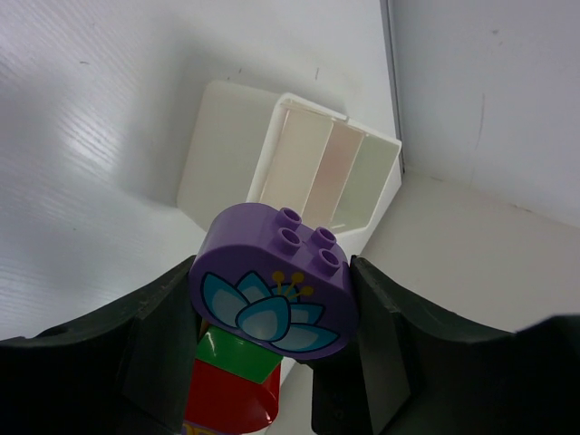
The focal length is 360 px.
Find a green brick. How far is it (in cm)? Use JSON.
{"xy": [222, 349], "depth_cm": 13.5}
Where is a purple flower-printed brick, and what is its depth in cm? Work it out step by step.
Location: (270, 276)
Opposite edges: (202, 245), (357, 314)
Size in pixels = √((357 - 202)² + (314 - 245)²) = 170 px
True size ≈ 5.8 cm
Depth = focal length × true size / size in pixels = 360 × 5.8 / 170 = 12.3 cm
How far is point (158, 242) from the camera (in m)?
0.342
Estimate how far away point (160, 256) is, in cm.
35.3
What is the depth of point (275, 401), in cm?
15.0
